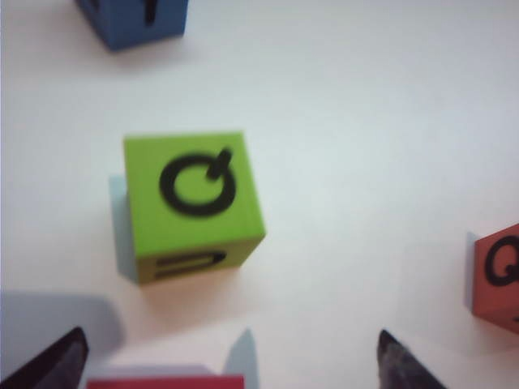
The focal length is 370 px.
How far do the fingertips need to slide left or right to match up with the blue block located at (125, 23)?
Should be 7.3 centimeters left.

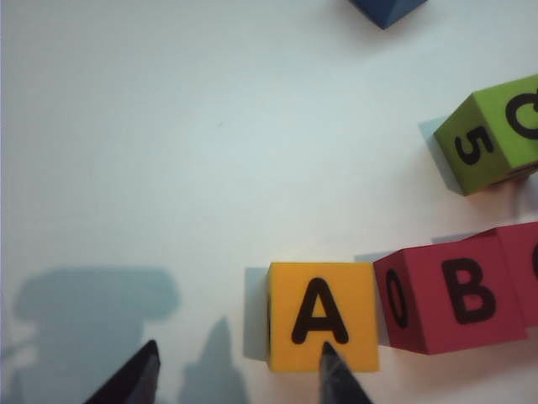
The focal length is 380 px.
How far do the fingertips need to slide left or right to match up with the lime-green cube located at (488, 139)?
Should be 12.9 centimeters right.

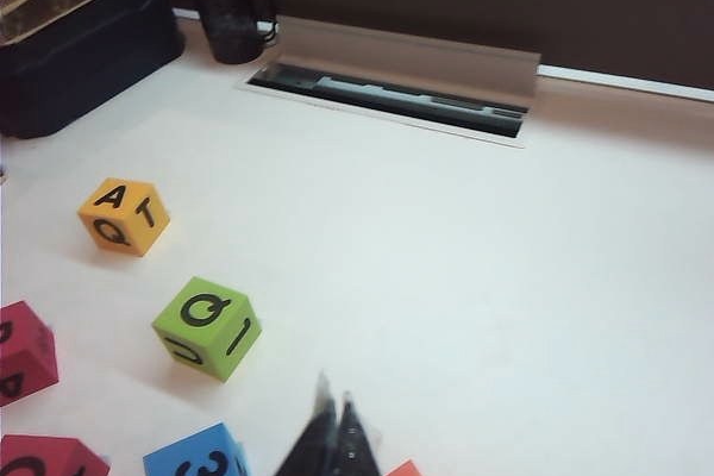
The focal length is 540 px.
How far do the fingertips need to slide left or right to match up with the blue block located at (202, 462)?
Should be 10.5 centimeters left.

